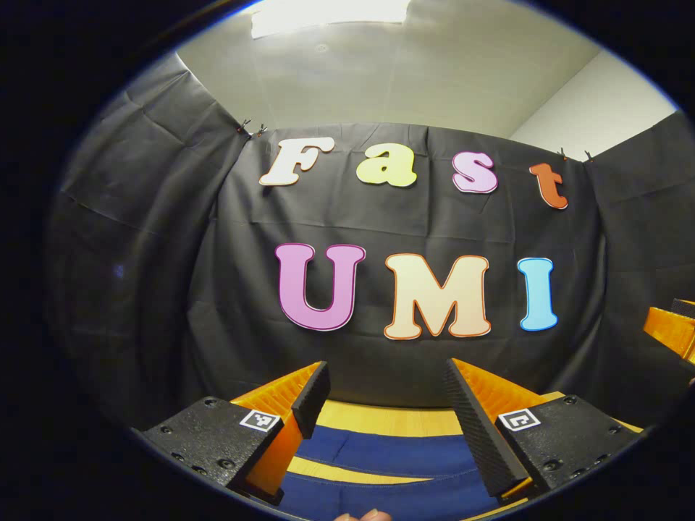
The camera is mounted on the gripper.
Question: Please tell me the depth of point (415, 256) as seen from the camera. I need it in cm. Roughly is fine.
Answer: I'd estimate 66 centimeters.

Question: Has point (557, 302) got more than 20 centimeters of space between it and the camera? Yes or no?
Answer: yes

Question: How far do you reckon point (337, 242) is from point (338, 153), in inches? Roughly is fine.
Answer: My estimate is 16 inches.

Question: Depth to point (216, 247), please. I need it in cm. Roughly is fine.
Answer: I'd say 84 centimeters.

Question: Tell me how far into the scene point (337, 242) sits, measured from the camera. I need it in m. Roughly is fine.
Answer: Depth: 0.72 meters.

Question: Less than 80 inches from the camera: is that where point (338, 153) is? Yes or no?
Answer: yes

